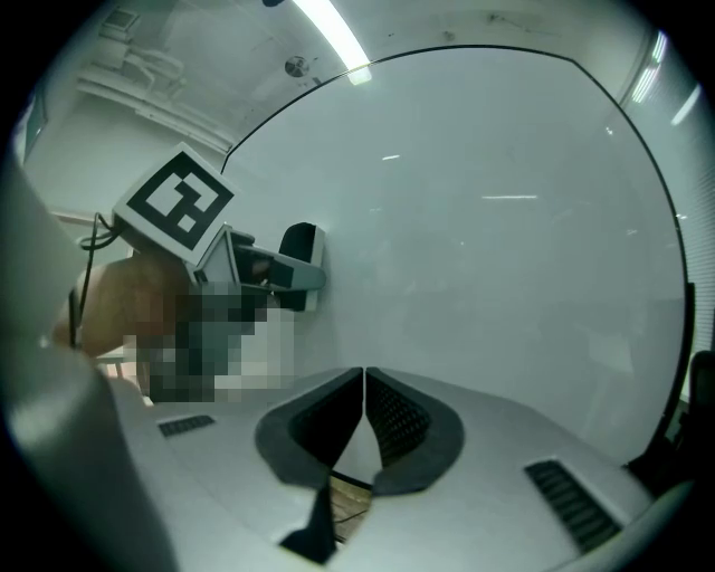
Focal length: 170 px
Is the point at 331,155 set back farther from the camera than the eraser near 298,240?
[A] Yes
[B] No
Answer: A
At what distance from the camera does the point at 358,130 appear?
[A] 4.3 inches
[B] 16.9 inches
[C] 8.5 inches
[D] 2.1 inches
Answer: C
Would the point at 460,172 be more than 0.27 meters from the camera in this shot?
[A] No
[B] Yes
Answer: A
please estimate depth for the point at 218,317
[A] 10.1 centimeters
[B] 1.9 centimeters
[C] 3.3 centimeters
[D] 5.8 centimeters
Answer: A
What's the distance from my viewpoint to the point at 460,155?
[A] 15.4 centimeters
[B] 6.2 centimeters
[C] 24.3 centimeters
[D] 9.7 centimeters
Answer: A
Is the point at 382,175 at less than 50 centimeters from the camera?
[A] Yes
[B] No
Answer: A
